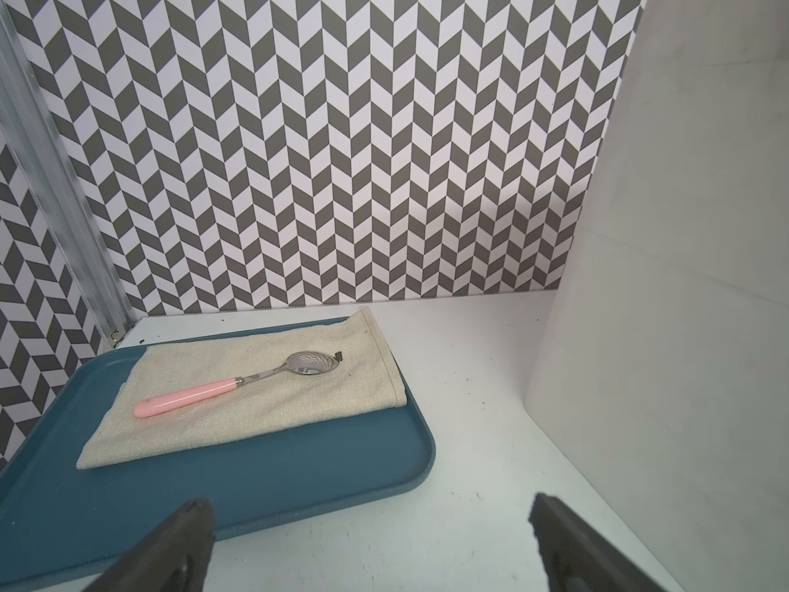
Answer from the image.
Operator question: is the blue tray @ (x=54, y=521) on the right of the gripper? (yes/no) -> no
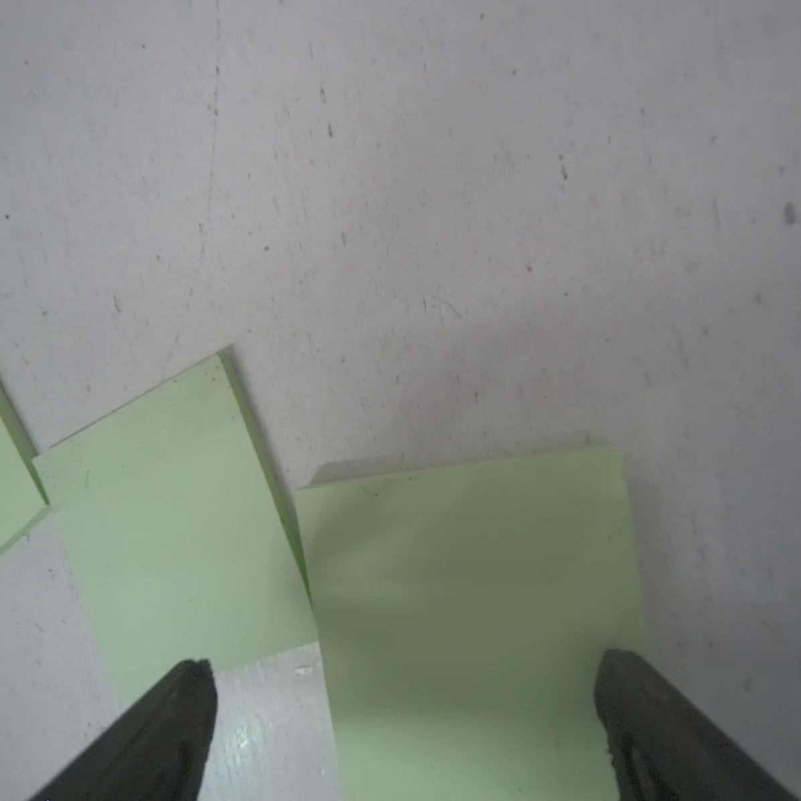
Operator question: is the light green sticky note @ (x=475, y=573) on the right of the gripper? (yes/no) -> yes
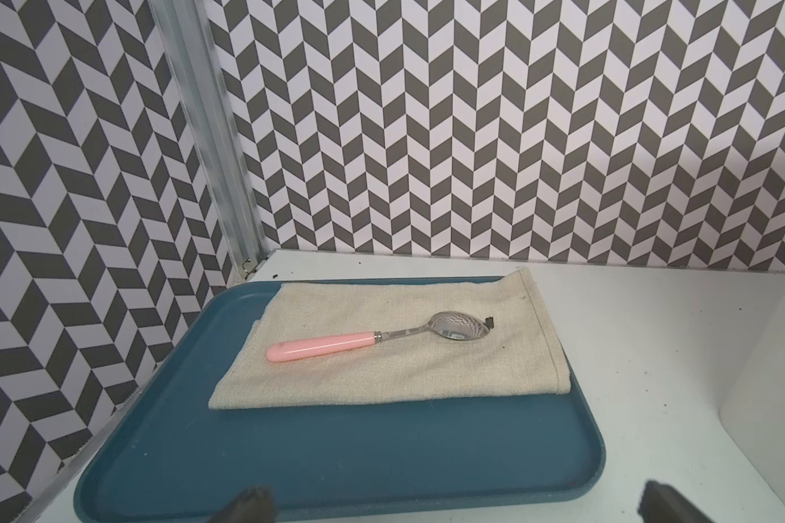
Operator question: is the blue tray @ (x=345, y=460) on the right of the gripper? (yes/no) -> no
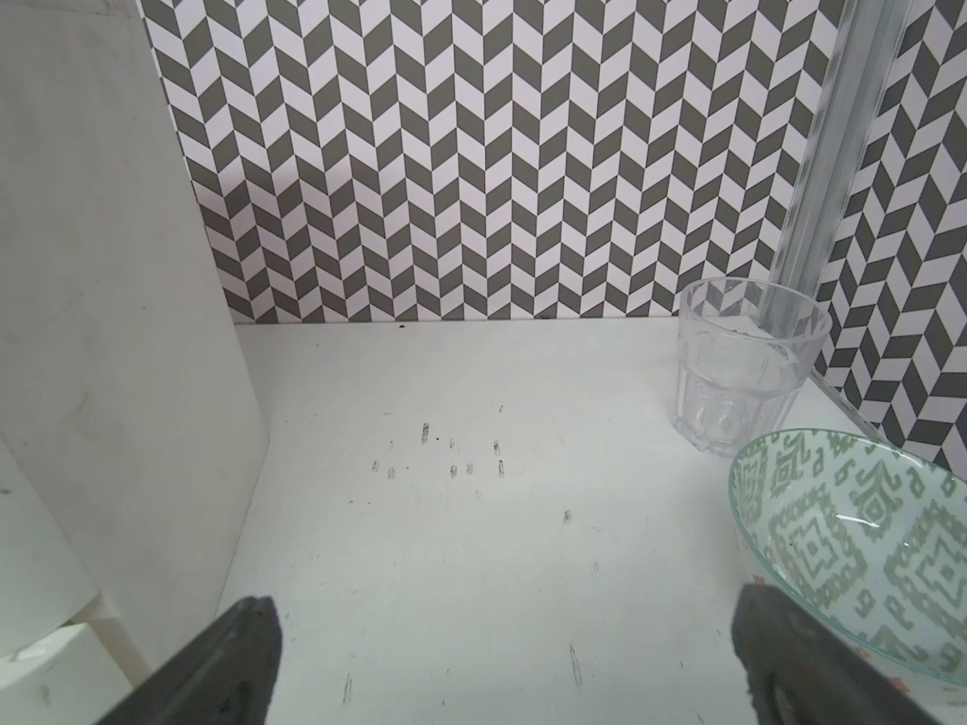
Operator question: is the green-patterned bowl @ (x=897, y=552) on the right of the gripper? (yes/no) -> yes
